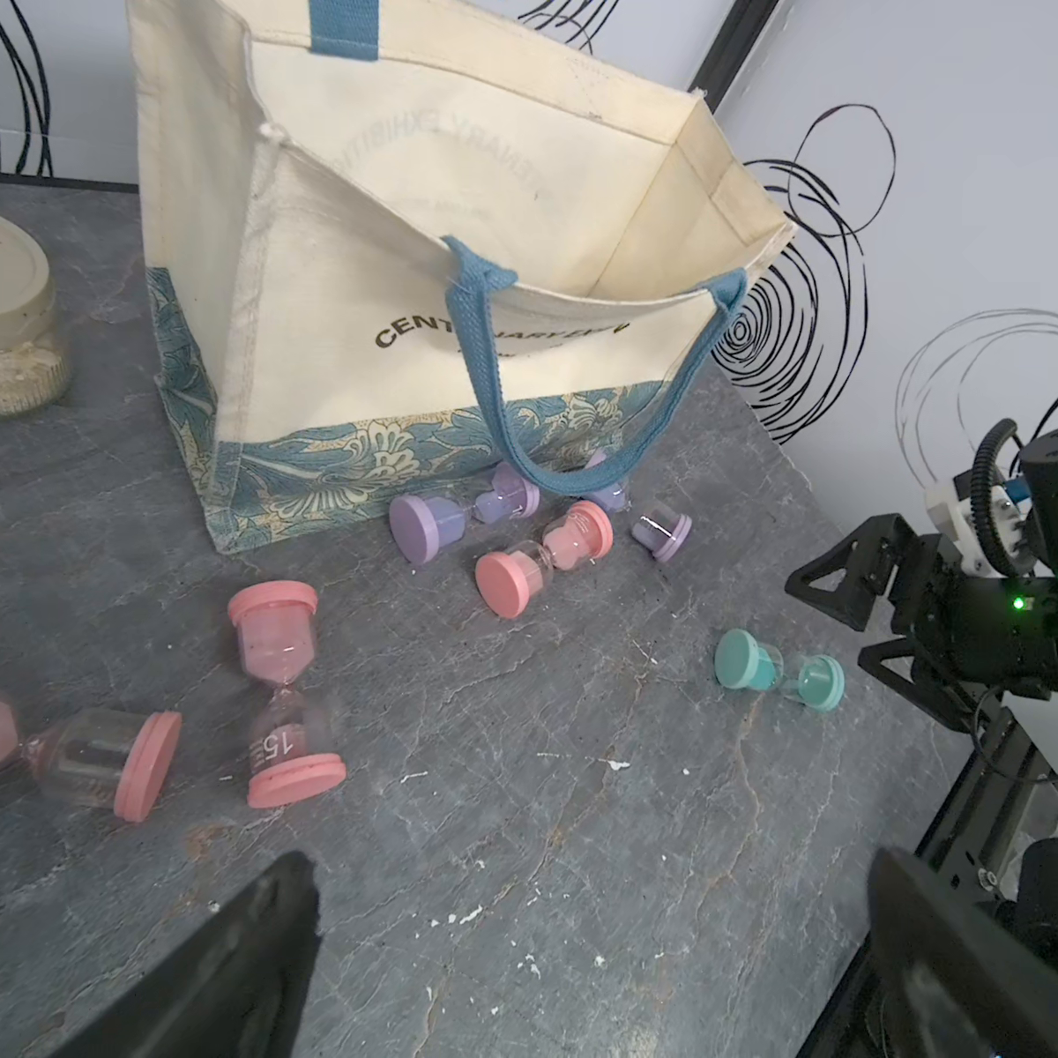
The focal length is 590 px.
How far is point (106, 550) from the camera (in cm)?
31.7
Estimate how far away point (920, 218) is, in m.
0.598
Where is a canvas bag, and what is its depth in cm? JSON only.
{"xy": [411, 229], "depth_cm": 21.6}
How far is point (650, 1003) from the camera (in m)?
0.332
